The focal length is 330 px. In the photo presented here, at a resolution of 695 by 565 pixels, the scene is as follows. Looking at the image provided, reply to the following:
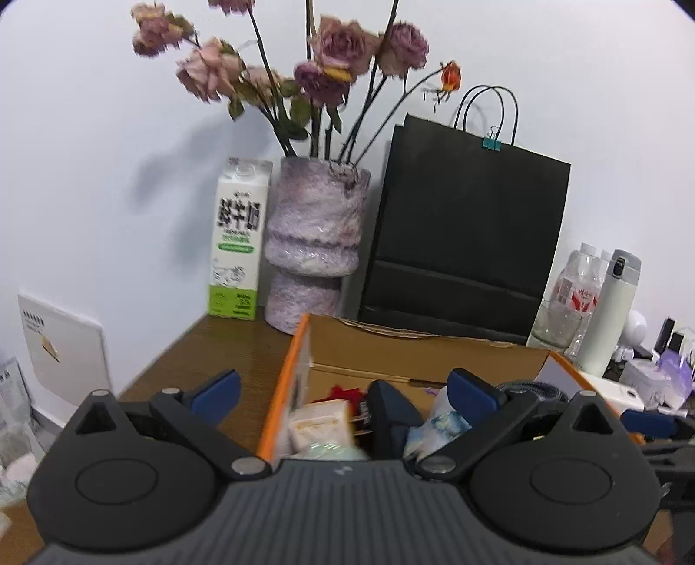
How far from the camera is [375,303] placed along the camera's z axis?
431 mm

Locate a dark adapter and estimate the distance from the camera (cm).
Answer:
(391, 417), 22.4 cm

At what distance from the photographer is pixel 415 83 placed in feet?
1.432

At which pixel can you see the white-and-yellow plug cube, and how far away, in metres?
[322,424], 0.217 metres

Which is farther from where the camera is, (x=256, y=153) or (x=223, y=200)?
(x=256, y=153)

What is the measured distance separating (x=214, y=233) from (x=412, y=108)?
14.06 inches

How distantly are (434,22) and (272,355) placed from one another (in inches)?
23.35

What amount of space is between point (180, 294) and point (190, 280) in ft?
0.127

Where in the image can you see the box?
[300, 348]

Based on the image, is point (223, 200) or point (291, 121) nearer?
point (291, 121)

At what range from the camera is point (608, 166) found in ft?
1.446

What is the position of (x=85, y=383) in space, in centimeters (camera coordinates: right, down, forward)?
(-71.2, 25.6, 65.8)

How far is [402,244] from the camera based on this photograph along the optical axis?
1.347 feet

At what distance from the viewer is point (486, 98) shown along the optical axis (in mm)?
434

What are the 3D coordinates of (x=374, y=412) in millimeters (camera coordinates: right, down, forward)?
(24, 93, 237)

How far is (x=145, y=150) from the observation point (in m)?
0.492

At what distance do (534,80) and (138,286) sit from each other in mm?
859

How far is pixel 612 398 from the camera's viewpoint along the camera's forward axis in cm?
33.8

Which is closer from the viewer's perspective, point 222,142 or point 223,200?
point 223,200

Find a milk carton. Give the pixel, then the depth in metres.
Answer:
[239,239], 0.429 metres

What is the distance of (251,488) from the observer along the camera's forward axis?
0.051 m
